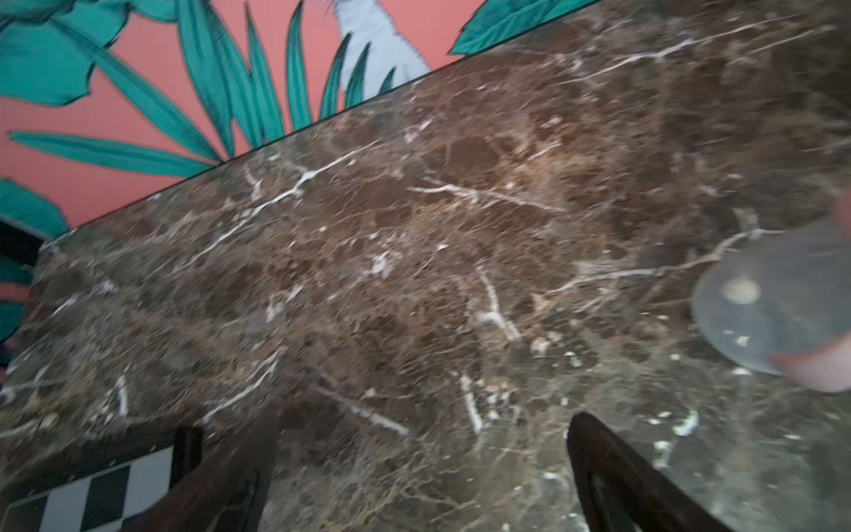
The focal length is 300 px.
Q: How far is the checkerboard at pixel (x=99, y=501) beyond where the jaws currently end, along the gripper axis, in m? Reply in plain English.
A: 0.05m forward.
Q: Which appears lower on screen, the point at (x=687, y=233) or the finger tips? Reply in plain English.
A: In the photo, the finger tips appear lower than the point at (x=687, y=233).
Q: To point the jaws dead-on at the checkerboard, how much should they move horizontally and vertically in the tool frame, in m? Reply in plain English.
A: The move is 0.23m to the left and 0.15m down.
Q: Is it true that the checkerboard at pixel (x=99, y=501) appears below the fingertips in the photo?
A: Yes.
